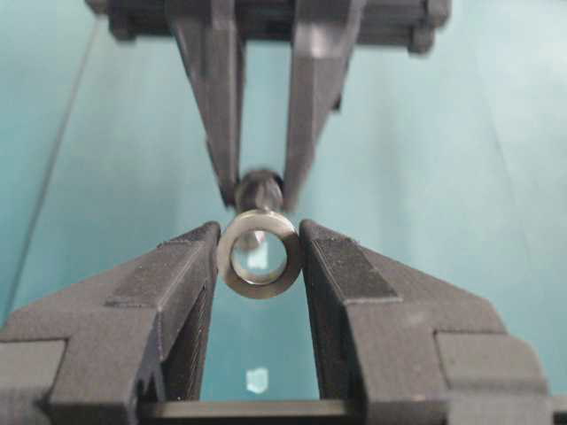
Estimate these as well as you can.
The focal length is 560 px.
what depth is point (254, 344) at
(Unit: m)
0.325 meters
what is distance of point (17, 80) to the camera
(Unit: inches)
16.8 inches
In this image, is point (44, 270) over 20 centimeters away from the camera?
Yes
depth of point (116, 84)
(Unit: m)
0.431 meters
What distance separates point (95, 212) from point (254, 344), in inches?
5.3 inches
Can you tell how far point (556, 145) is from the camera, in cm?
41.6 centimeters
